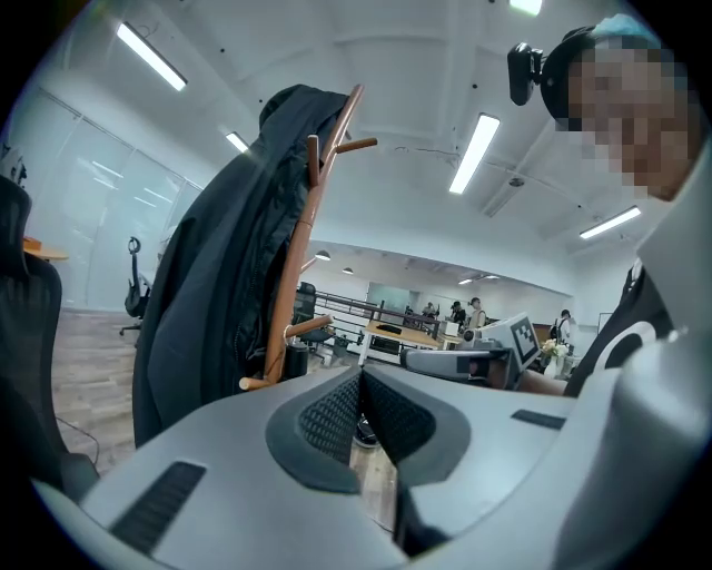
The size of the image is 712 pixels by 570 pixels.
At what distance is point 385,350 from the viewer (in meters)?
3.34

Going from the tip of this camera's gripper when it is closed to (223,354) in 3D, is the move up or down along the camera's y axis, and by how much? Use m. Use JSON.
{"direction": "down", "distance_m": 0.066}

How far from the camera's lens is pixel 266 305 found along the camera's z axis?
0.876 ft

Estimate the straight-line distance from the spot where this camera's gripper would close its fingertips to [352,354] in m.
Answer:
3.20

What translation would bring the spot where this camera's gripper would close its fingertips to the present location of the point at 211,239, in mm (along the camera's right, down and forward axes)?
(-188, -108, 56)

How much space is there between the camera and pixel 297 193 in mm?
259

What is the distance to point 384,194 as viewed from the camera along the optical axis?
3218mm

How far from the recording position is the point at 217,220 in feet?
0.58

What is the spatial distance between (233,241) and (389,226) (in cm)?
332.1

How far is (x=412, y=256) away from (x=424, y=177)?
1.56 metres

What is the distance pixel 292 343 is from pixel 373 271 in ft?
13.81

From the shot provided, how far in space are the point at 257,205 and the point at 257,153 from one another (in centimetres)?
9.5

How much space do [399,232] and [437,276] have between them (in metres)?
1.72

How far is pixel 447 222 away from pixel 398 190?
117.8 cm

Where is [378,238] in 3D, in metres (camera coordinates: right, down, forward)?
(0.420, -0.907, 3.273)

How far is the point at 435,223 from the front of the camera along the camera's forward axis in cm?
305.3

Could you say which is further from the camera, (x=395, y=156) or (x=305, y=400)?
(x=395, y=156)

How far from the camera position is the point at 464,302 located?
12.699 feet

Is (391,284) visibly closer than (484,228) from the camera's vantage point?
No

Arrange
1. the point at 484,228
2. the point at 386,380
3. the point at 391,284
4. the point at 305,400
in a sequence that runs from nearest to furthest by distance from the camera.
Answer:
the point at 305,400 → the point at 386,380 → the point at 484,228 → the point at 391,284

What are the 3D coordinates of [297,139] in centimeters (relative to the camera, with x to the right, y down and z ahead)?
(-11.9, -28.7, 26.2)

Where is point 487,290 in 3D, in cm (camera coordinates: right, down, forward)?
(337.0, 15.3, 372.0)

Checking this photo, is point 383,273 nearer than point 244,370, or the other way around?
point 244,370

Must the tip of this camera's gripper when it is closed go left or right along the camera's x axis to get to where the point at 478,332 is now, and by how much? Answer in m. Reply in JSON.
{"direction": "right", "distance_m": 0.175}

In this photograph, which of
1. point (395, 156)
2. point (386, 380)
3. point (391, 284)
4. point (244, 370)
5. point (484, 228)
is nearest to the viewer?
point (386, 380)

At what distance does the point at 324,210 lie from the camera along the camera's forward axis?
3520mm

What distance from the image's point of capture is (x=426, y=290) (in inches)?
162.29
